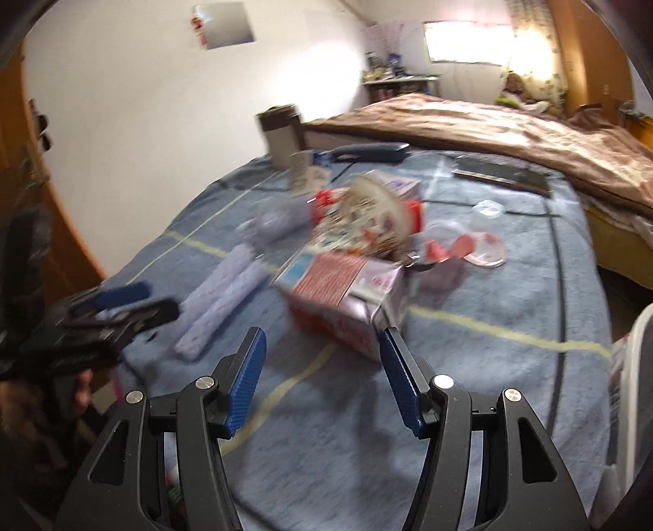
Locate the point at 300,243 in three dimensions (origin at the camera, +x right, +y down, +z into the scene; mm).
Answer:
(-19, -29, 258)

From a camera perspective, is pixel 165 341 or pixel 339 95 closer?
pixel 165 341

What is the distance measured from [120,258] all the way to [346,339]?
1.366 m

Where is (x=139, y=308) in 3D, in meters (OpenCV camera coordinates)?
(-0.119, 0.024, 0.134)

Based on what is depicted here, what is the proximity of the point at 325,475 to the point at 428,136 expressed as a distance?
2.496 feet

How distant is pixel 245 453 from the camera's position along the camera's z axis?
0.109 metres

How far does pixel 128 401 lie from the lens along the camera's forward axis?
0.186 feet

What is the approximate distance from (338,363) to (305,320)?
3.4cm

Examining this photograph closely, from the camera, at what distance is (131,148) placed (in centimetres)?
87.8

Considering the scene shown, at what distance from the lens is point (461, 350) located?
129 millimetres

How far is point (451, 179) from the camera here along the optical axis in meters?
0.294

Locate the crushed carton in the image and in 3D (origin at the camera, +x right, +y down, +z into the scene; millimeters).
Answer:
(347,293), at (13, 11, 123)

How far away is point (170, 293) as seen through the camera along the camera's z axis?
25.0cm

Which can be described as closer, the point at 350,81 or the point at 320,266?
the point at 320,266

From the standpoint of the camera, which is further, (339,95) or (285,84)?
(339,95)

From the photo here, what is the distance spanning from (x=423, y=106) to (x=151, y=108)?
1530 millimetres

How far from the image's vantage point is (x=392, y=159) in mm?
377

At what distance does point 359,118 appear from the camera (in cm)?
89.8
